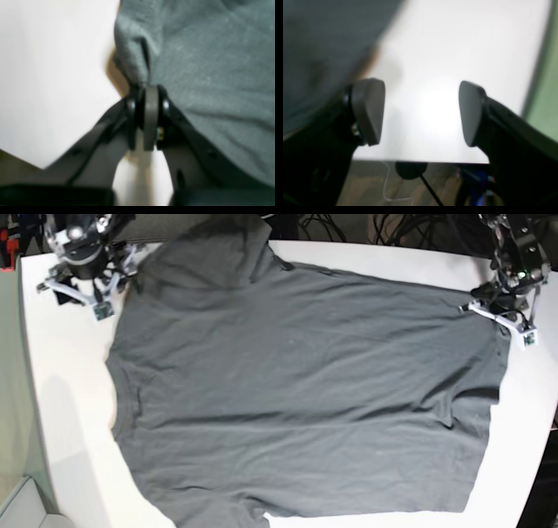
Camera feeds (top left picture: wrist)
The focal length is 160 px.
Input: I need to know if pixel (49, 103) is closer than 69 mm to the camera.
[A] Yes [B] No
Output: [B] No
Input: What distance is the t-shirt located at (229, 72) from the camera at?
[A] 239 mm [B] 137 mm
Output: [B] 137 mm
Input: is the camera less than 200 mm away from pixel (63, 138)
[A] No [B] Yes
Output: [B] Yes
Input: Kindly provide the distance between pixel (195, 177) and pixel (63, 138).
[A] 105 mm [B] 168 mm [C] 434 mm [D] 270 mm
Output: [A] 105 mm
Input: Which of pixel (49, 140) and pixel (168, 131) is at the greater distance from the camera?
[A] pixel (168, 131) [B] pixel (49, 140)
Output: [B] pixel (49, 140)
Input: distance from camera to pixel (195, 177)?
[A] 30 mm [B] 15 mm [C] 7 mm [D] 62 mm
Output: [D] 62 mm
